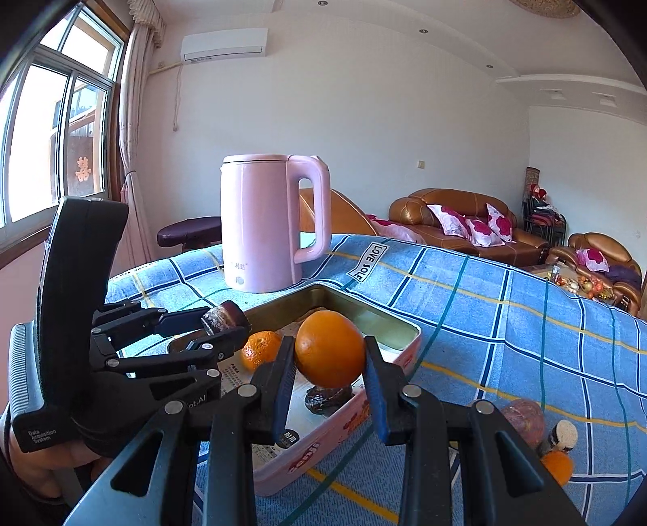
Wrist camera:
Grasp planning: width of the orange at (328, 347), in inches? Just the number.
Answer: 1.2
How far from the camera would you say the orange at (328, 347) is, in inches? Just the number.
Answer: 4.1
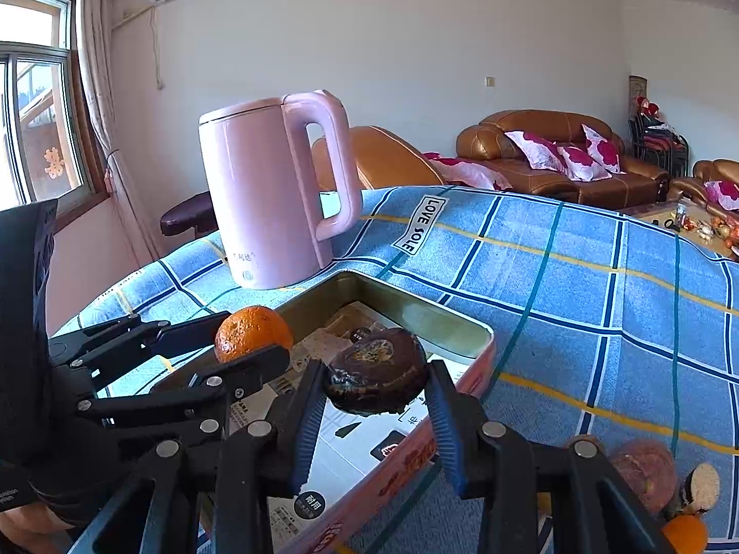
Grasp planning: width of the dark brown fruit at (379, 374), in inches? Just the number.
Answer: 1.3
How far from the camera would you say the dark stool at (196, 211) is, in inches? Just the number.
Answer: 61.6
